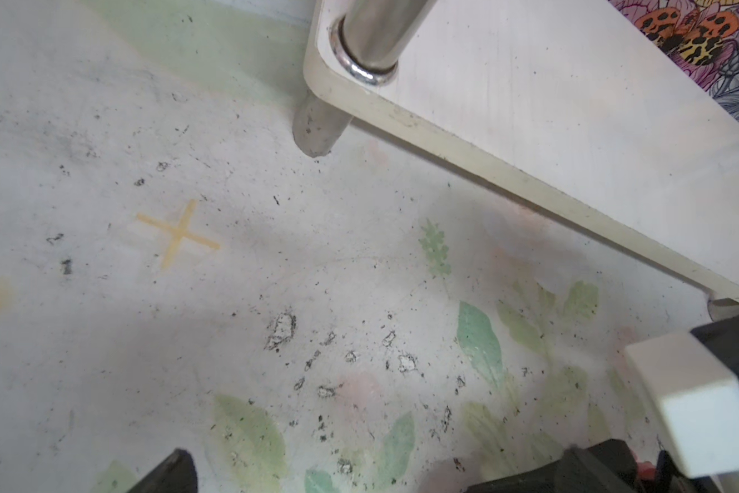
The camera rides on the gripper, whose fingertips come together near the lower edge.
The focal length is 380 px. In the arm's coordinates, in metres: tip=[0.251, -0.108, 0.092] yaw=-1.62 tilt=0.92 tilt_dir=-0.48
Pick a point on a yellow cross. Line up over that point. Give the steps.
Yellow cross: at (180, 229)
Spot straight below the gripper: (283, 447)
Offset right in the image ≈ -0.052 m
Offset up in the image ≈ 0.084 m
Image right, in the arm's axes = (cos(yaw), sin(yaw)) = (cos(-1.62), sin(-1.62)) = (-0.049, -0.999)
Image up, in the arm's axes = (-sin(yaw), cos(yaw)) = (0.999, -0.049)
Move = offset right * image right + offset up * image up = -0.052 * (-0.049, -0.999) + 0.084 * (0.999, -0.049) = (0.086, 0.048) m
New position = tip + move = (0.251, -0.108) + (0.086, 0.048) = (0.337, -0.060) m
Length of the move = sqrt(0.086^2 + 0.048^2) = 0.098 m
Lined up to begin with (within 0.02 m)? 0.098 >= 0.02, so no
